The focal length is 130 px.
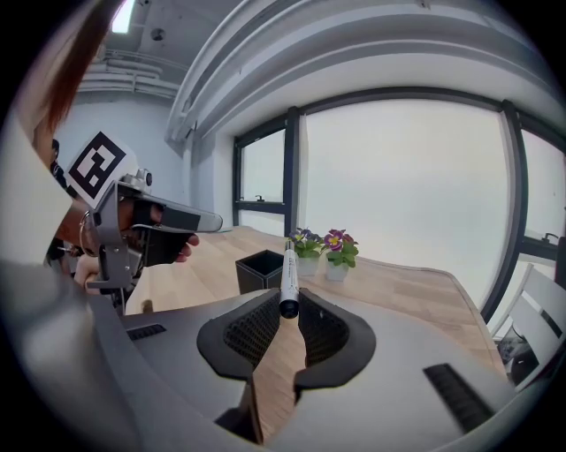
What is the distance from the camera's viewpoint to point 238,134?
4.620ft

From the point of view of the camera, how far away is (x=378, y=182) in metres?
0.739

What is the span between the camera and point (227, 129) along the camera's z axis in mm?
1244

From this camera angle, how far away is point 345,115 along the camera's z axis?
30.37 inches

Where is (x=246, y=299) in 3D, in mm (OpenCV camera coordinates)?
(-31, 53, 84)

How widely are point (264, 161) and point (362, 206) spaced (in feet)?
3.360

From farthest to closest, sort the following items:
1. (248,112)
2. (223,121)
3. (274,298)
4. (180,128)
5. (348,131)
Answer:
(180,128)
(223,121)
(248,112)
(348,131)
(274,298)

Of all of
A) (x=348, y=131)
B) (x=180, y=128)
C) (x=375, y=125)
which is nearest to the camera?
(x=375, y=125)

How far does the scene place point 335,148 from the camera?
0.872m

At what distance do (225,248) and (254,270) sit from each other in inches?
18.14

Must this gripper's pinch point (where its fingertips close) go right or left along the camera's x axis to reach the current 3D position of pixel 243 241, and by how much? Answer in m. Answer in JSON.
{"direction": "left", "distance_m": 0.250}

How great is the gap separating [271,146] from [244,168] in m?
0.497

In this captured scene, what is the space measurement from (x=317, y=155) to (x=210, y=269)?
40.31 inches

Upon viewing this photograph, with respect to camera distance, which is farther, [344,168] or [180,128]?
[180,128]

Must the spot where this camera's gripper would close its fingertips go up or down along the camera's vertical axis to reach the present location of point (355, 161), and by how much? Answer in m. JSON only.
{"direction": "up", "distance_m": 0.483}

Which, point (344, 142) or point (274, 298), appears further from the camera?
point (344, 142)

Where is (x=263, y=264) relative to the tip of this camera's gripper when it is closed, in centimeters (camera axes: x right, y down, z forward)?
(-5.6, 3.9, 19.2)

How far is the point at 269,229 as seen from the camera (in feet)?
4.468

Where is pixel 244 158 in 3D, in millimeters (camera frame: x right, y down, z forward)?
(-564, -821, 1493)

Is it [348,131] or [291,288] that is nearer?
[291,288]

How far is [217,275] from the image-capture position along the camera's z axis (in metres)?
0.372

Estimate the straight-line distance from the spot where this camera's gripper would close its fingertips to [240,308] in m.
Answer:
0.043

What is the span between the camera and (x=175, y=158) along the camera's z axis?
162.2cm

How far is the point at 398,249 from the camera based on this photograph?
70.8 centimetres

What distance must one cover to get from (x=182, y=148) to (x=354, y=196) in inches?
101.68

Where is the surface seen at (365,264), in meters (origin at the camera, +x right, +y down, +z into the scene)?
(0.294, 0.155, 0.468)

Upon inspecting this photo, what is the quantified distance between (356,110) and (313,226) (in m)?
0.950
